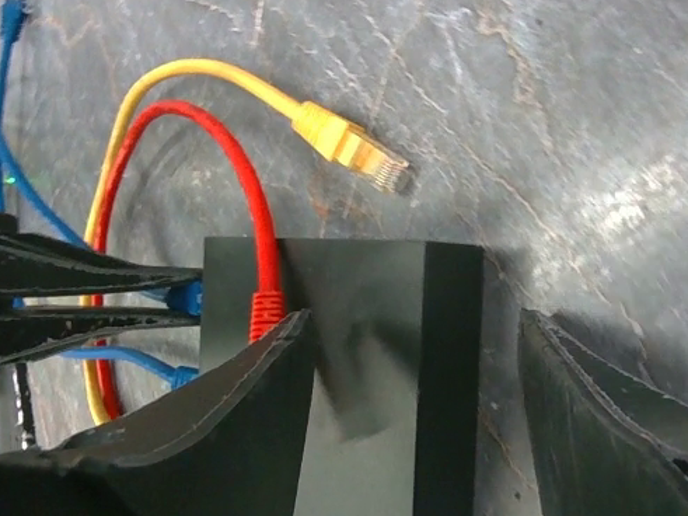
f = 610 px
[request] Give me the range from the camera to the spot at <318, 49>. A rough figure will do. Don't use digits.
[reply] twenty-one centimetres
[request] Give me the range from the camera to the spot at <83, 86>. A rough figure will do. Don't use digits.
[reply] thirty-seven centimetres
[request] Give me the range from the camera to the spot at <335, 400>. A rough figure will do. Don't use digits.
[reply] seventeen centimetres
[request] Give me the range from the camera to the spot at <530, 83>. A rough figure will do. Don't use digits.
[reply] fifteen centimetres
[request] Give me the range from the camera to the spot at <94, 53>. A rough figure will do. Don't use digits.
[reply] thirty-six centimetres
[request] Give me the range from the camera to the spot at <327, 136>. A rough figure will do. Don't use digits.
[reply] nineteen centimetres
[request] How far does the spot at <600, 34> lie from the point of view of this shot? A rough figure will do. Don't use digits.
[reply] fourteen centimetres
[request] What is the Euclidean distance between the spot at <327, 136> and the spot at <318, 49>? A rough figure will do. Don't use digits.
[reply] four centimetres
